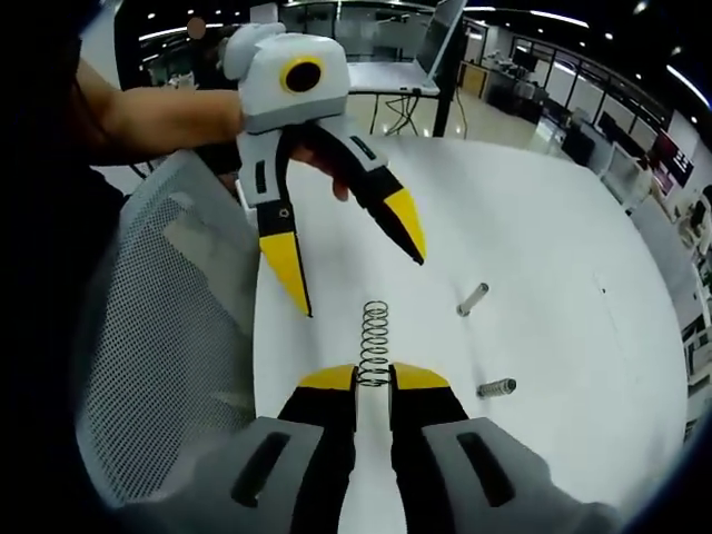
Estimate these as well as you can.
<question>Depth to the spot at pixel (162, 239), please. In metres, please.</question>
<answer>~0.175 m</answer>
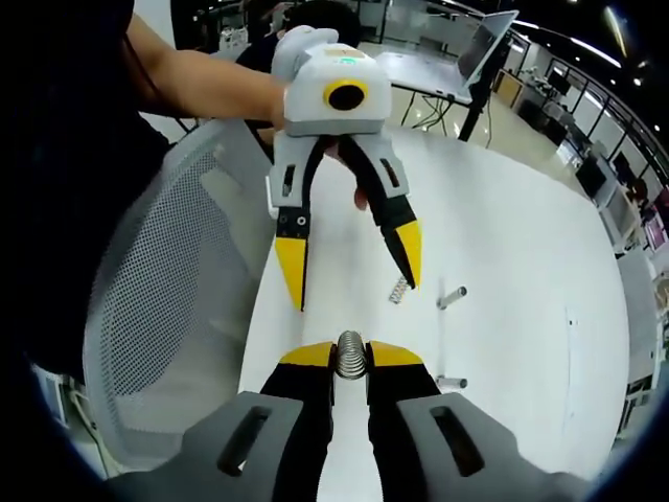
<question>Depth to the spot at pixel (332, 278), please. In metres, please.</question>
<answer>~0.287 m</answer>
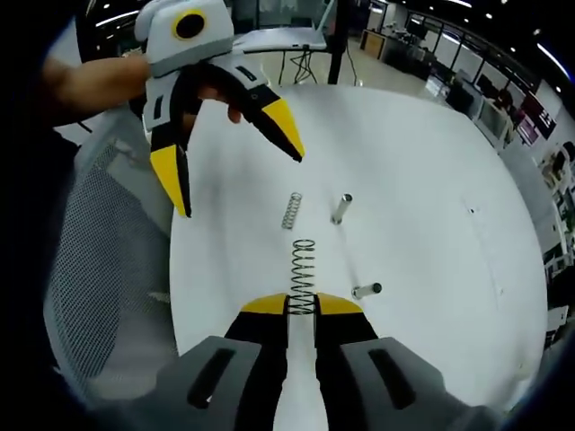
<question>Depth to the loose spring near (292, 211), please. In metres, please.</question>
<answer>~0.263 m</answer>
